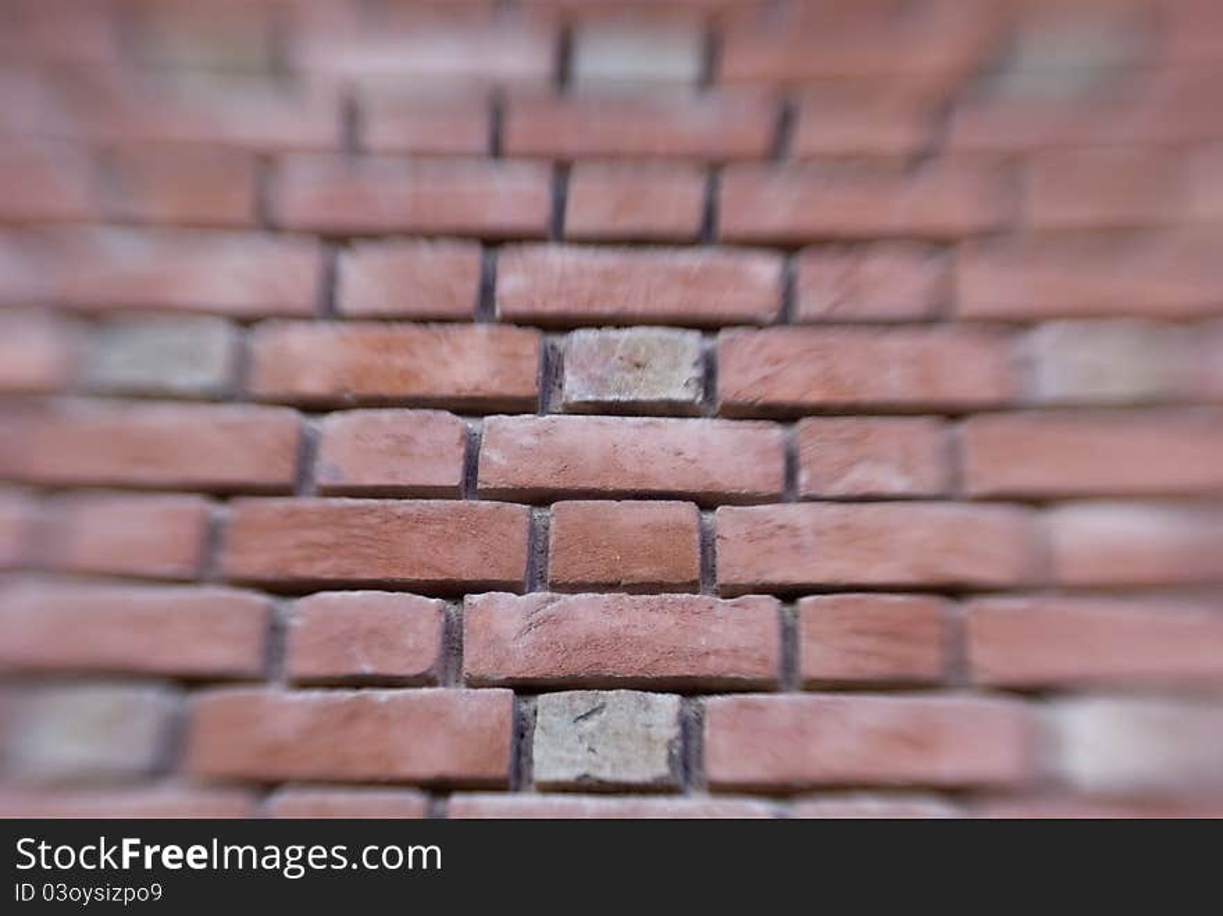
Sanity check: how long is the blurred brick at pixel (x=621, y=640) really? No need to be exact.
21 cm

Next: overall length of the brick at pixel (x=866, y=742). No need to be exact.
22 cm

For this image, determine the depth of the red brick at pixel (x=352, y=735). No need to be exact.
78 cm

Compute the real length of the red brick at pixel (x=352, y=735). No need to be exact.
21 cm

